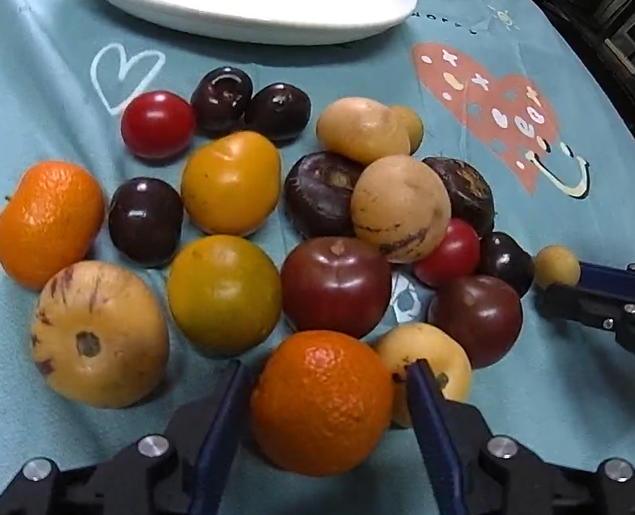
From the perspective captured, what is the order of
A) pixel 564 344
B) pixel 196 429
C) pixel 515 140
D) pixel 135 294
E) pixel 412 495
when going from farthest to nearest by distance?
pixel 515 140
pixel 564 344
pixel 412 495
pixel 135 294
pixel 196 429

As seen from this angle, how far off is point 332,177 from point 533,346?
132mm

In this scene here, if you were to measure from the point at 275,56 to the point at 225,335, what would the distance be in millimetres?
167

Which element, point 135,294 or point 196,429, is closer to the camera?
point 196,429

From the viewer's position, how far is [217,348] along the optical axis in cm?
12.2

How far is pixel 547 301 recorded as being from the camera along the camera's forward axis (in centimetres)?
18.4

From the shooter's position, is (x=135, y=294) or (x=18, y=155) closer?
(x=135, y=294)

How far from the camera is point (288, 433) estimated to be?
102 millimetres

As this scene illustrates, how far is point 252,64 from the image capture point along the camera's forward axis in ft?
0.671

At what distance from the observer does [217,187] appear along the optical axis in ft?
0.453

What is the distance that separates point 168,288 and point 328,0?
9.88 inches

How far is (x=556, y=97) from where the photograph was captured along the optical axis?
317mm

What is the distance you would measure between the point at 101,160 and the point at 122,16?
0.115m

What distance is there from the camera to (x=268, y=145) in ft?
0.496

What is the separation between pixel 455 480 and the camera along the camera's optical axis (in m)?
0.067

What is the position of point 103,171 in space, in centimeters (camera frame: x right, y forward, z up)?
(-8.9, 15.0, 3.6)

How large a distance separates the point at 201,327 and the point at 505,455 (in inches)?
3.50

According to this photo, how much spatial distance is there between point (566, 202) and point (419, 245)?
0.181m

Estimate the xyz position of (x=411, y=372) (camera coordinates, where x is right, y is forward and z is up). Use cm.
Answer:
(2.6, 11.0, -3.3)

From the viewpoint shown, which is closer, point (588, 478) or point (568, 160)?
point (588, 478)

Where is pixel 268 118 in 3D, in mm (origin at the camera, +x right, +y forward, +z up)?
(-22, 174, 62)

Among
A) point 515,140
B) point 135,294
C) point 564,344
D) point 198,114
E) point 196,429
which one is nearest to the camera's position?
point 196,429

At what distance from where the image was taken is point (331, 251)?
136 mm
